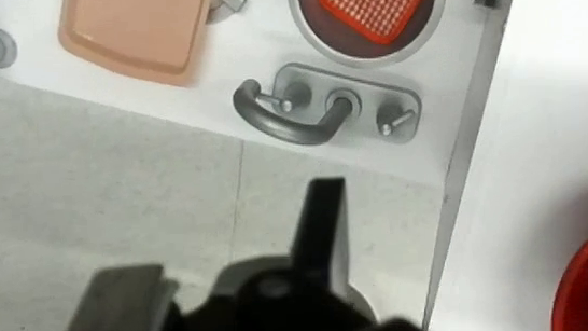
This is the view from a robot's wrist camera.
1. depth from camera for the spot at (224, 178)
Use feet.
The depth is 4.7 ft.
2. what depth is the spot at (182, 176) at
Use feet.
Roughly 4.8 ft.
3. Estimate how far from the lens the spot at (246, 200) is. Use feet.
I'd estimate 4.8 ft.
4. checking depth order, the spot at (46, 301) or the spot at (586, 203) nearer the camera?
Going with the spot at (586, 203).
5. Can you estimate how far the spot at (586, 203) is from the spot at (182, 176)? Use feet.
Roughly 3.6 ft in a straight line.
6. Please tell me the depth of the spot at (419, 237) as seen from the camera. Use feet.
Somewhere near 4.5 ft.
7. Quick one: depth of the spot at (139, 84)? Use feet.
Roughly 3.0 ft.
